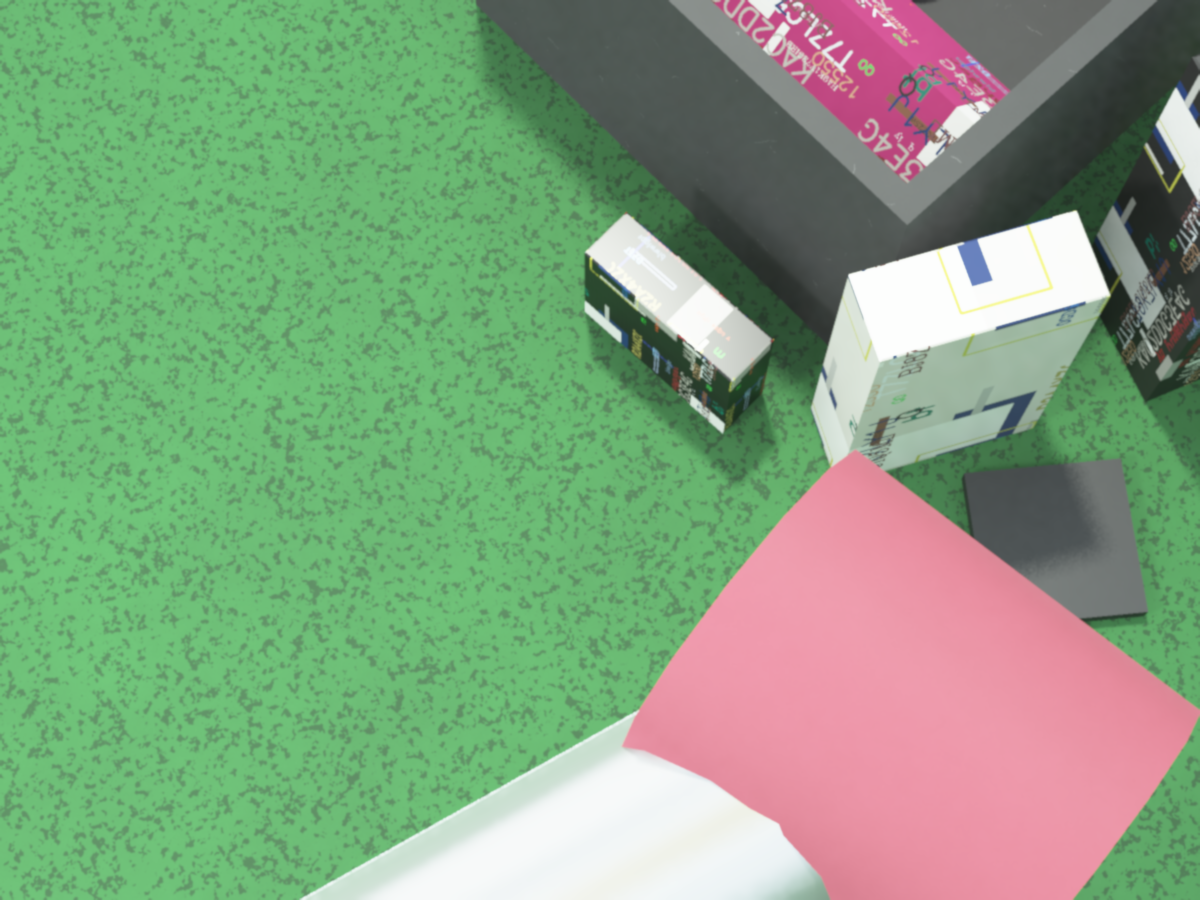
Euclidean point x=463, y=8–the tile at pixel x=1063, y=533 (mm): 379
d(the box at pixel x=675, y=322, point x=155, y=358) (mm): 246
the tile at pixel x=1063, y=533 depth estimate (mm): 997
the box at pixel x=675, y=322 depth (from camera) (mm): 961
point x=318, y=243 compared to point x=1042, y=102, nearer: point x=1042, y=102
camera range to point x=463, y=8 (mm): 1086
